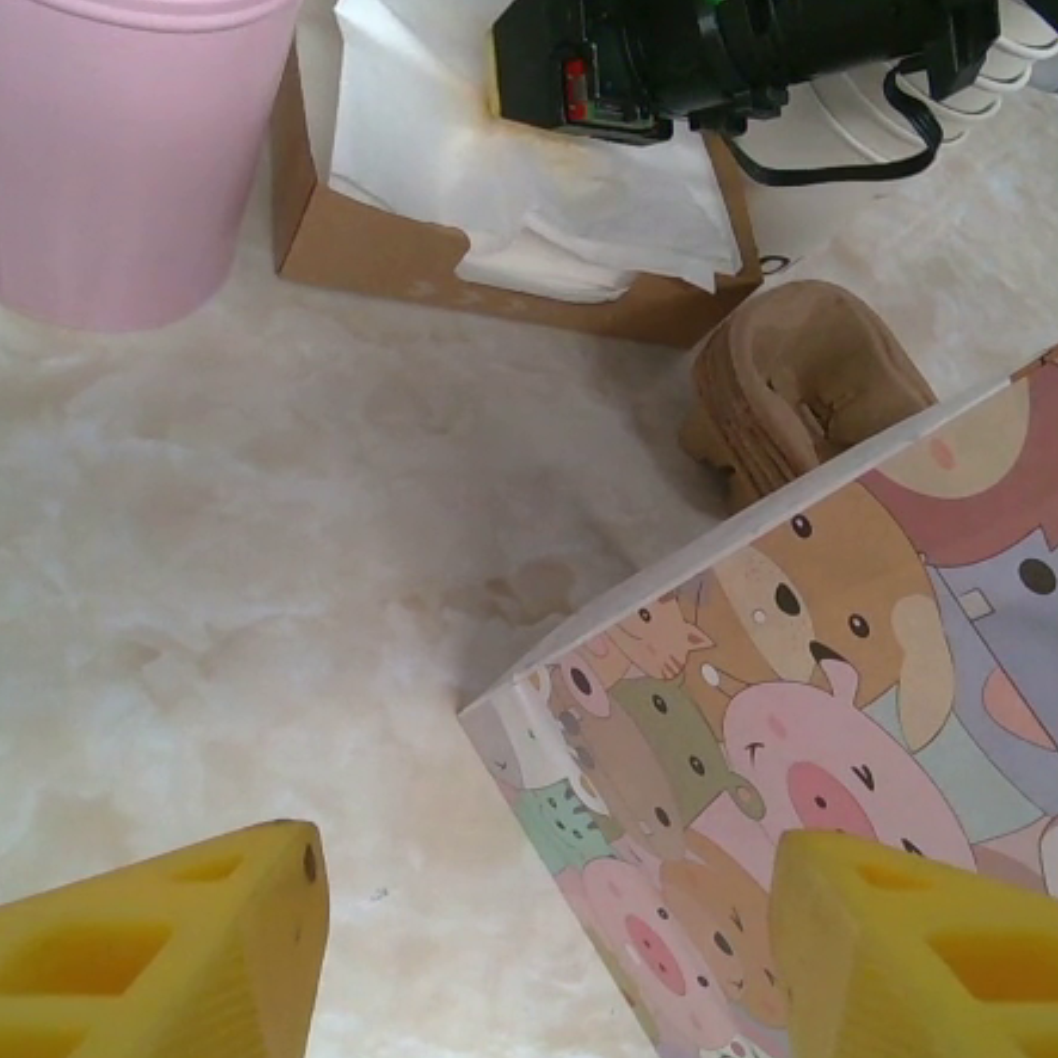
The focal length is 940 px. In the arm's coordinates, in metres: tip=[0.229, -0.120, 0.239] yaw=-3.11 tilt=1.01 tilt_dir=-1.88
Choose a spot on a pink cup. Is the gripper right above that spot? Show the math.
Pink cup: at (94, 80)
Going straight down, the gripper lands at: (186, 954)
Gap right in the picture ≈ -0.075 m
Gap up in the picture ≈ 0.198 m
Picture right, in the arm's axes = (cos(yaw), sin(yaw)) = (cos(-3.11), sin(-3.11)) = (-1.000, -0.032)
Picture up, in the arm's axes = (-sin(yaw), cos(yaw)) = (0.032, -1.000)
Move = gap right · picture right + gap up · picture up = -0.075 · (-1.000, -0.032) + 0.198 · (0.032, -1.000) = (0.081, -0.196) m
Target = tip + move = (0.229, -0.120) + (0.081, -0.196) = (0.310, -0.316) m
Length of the move = √(0.081² + (-0.196)²) = 0.212 m
Lined up (within 0.02 m)? 0.212 ≥ 0.02, so no
